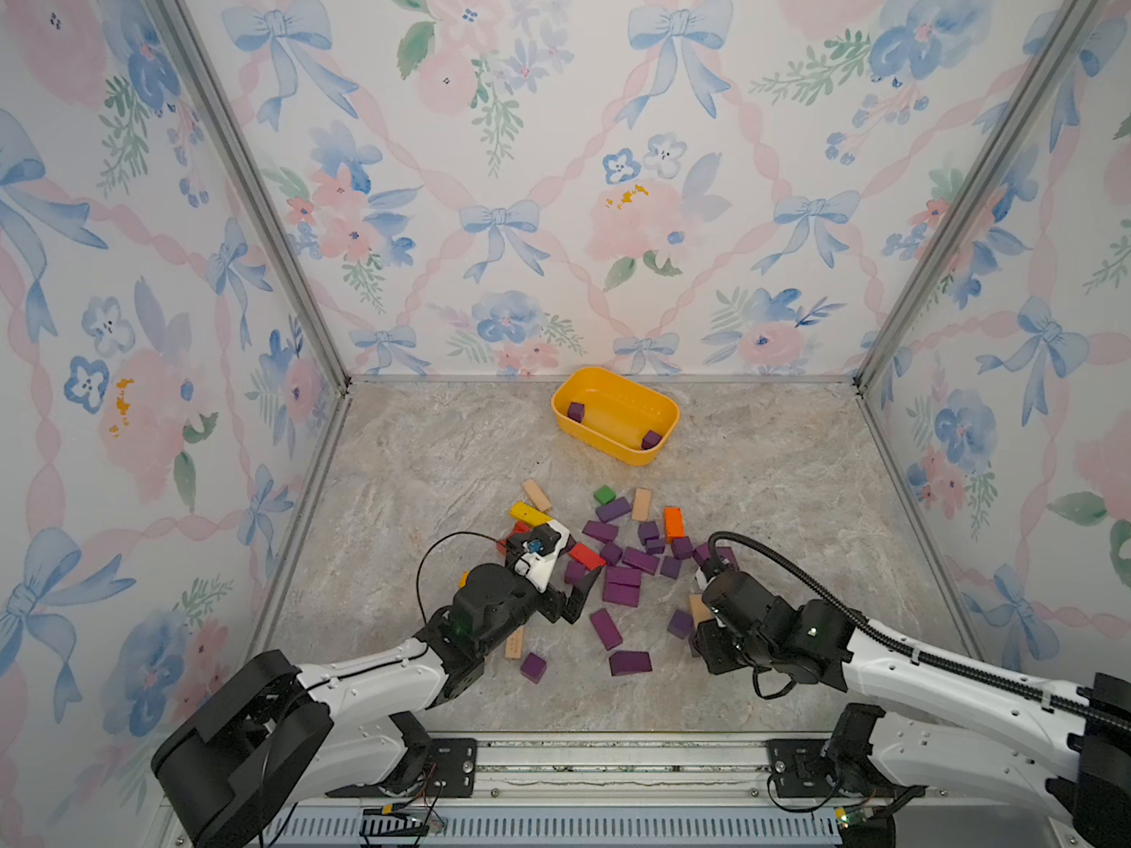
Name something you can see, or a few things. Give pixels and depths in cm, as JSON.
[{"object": "purple cube", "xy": [533, 666], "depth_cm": 82.5}, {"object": "purple cube", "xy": [681, 623], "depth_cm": 86.6}, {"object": "natural wood brick", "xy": [641, 504], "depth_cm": 102.4}, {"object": "purple large block", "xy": [620, 586], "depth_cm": 92.7}, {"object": "orange brick", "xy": [674, 519], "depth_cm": 99.5}, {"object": "natural wood brick", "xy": [539, 499], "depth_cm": 102.5}]
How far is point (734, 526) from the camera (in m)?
1.01
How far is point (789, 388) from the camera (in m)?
1.22
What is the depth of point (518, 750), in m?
0.78
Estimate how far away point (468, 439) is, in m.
1.13
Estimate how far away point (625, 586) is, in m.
0.93
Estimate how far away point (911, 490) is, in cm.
110.9
